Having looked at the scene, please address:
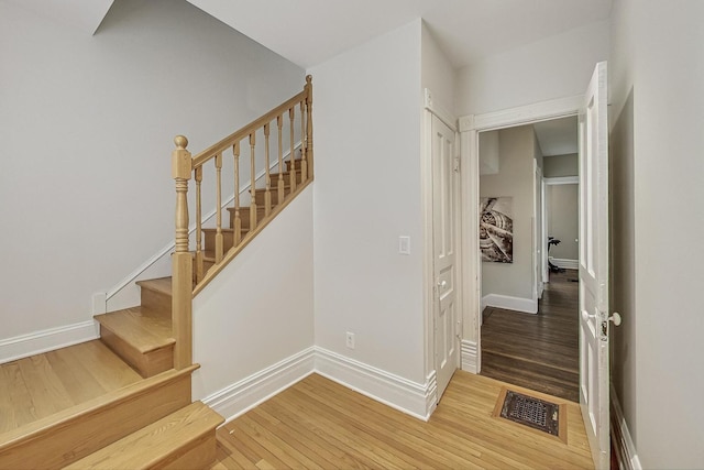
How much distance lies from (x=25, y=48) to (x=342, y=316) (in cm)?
291

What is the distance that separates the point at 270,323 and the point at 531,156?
4263mm

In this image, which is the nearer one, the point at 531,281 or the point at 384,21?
the point at 384,21

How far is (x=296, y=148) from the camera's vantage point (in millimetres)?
3795

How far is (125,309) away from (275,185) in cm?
168

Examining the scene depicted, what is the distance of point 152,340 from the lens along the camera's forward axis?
1.91m

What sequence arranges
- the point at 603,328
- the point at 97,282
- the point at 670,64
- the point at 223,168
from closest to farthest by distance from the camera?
the point at 670,64 → the point at 603,328 → the point at 97,282 → the point at 223,168

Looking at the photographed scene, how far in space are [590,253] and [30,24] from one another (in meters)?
3.87

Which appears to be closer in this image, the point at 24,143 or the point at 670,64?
the point at 670,64

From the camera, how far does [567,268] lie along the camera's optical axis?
850 cm

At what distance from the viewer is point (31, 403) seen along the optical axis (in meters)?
1.61

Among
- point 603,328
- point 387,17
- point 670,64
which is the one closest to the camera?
point 670,64

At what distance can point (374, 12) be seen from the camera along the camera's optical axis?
6.50 ft

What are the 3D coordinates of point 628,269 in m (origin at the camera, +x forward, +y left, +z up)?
(1.67, -1.49, -0.18)

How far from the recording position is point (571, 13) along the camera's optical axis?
203 cm

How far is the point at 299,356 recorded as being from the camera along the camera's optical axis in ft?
8.64

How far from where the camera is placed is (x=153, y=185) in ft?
8.98

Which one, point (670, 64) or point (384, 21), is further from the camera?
point (384, 21)

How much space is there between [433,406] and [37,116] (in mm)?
3421

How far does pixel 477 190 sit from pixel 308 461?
2335 millimetres

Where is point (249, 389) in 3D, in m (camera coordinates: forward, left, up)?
(2.22, 0.74, -1.11)

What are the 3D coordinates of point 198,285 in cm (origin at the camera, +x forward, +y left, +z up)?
(194, 96, -32)

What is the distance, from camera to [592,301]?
1689 mm
